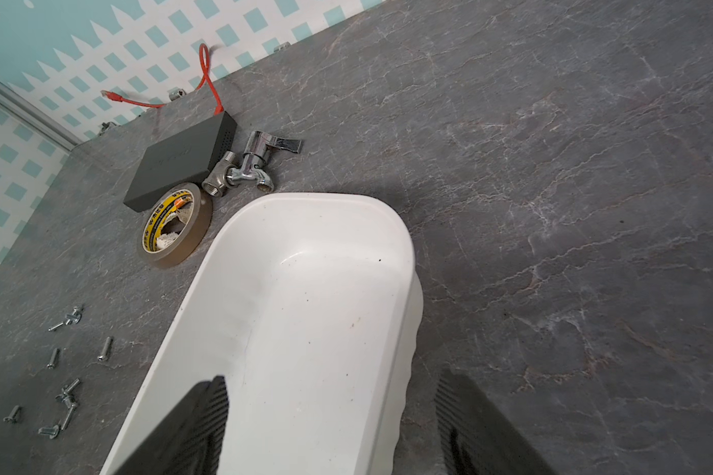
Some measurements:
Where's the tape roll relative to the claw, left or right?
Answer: left
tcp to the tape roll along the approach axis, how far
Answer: roughly 29.2 cm
